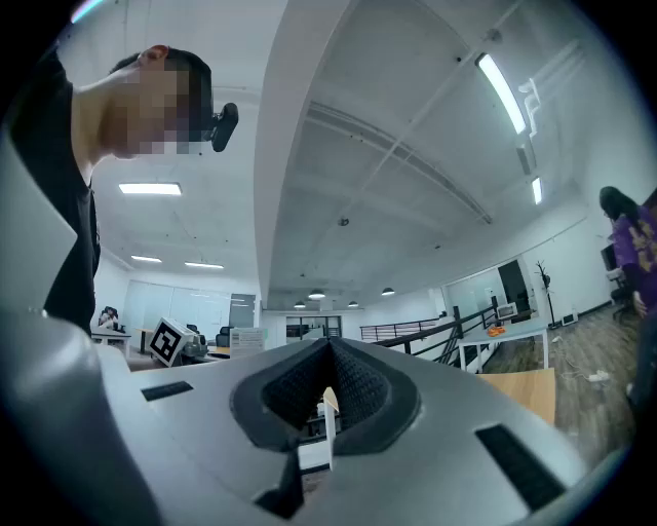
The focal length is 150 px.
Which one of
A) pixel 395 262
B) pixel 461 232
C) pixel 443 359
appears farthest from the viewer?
pixel 395 262

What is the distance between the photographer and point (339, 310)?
845.6 centimetres

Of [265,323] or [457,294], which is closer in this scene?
[457,294]

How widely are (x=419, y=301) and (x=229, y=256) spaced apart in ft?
25.926

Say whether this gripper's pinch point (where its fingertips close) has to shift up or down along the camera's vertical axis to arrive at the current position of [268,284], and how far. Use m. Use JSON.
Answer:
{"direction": "down", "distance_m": 0.453}

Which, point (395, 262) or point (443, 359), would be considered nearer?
point (443, 359)

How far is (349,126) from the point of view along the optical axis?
163.9 centimetres

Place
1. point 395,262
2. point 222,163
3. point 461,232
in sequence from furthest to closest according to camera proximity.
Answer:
point 395,262 > point 461,232 > point 222,163

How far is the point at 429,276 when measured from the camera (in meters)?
5.626

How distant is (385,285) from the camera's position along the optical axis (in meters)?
7.424

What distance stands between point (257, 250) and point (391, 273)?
6.303 m

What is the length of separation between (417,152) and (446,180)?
1.052m

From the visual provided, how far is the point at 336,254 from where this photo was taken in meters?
5.037

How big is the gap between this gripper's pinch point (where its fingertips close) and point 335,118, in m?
2.334

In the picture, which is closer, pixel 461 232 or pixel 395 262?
pixel 461 232

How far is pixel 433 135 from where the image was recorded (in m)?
1.630

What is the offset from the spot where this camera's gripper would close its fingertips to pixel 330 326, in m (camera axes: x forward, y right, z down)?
(8.102, 0.004, 3.503)

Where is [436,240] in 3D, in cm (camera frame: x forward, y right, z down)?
(463.6, 360.8, -70.7)

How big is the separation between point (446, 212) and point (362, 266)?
138.30 inches

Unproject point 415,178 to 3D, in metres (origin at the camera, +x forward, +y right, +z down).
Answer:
(2.480, 1.584, -1.557)

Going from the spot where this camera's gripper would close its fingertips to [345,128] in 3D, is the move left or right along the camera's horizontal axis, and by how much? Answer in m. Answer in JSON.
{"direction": "right", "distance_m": 0.207}

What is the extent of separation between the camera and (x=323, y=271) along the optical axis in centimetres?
621.5

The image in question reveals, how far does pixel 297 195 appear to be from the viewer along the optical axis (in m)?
2.823

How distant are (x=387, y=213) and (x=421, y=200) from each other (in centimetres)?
81.4

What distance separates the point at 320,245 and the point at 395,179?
2652 millimetres

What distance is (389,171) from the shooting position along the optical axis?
2366 millimetres

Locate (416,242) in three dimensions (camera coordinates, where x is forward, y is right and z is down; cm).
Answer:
(471.9, 283.7, -62.1)
